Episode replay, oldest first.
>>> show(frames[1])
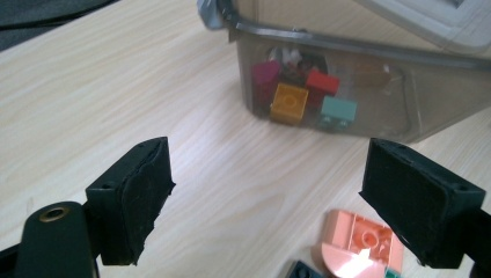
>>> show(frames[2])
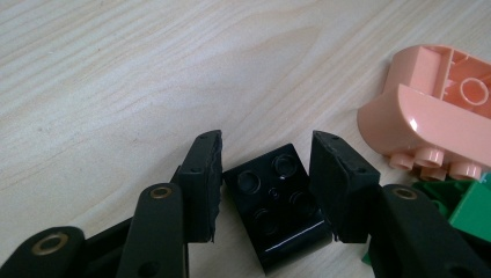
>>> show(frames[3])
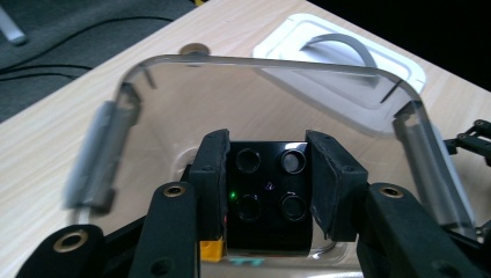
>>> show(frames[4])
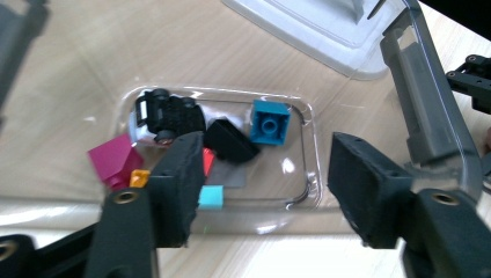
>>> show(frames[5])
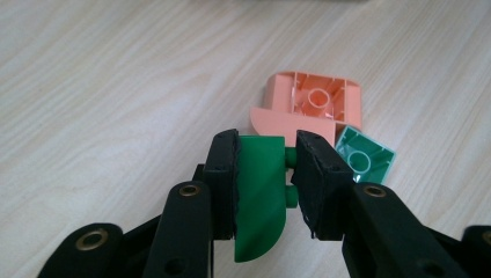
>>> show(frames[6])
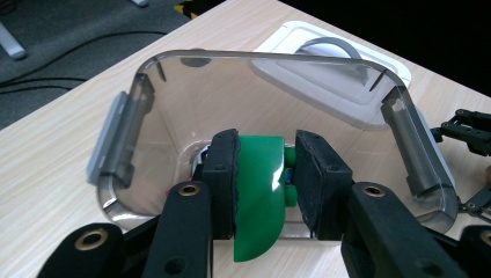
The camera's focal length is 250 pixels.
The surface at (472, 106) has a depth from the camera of 15 inches.
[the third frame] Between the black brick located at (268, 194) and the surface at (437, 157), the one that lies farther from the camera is the surface at (437, 157).
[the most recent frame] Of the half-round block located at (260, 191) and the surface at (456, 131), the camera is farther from the surface at (456, 131).
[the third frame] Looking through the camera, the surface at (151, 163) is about 9 inches away.
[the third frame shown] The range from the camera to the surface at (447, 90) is 15 inches.
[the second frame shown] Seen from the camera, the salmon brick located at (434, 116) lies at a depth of 4 inches.
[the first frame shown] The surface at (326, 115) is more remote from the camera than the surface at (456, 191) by 7 inches.
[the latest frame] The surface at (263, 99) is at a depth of 11 inches.
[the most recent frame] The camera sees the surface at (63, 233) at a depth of 10 inches.
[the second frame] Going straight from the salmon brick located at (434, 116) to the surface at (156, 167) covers 5 inches.
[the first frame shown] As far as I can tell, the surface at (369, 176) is 4 inches from the camera.
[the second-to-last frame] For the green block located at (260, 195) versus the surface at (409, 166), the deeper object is the surface at (409, 166).
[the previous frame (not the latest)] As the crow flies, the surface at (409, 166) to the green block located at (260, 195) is 5 inches.
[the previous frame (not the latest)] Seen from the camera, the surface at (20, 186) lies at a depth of 6 inches.
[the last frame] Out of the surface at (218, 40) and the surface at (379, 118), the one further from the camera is the surface at (218, 40).
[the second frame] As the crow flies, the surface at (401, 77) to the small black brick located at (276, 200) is 3 inches.
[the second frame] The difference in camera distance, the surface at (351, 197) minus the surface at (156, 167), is -2 inches.
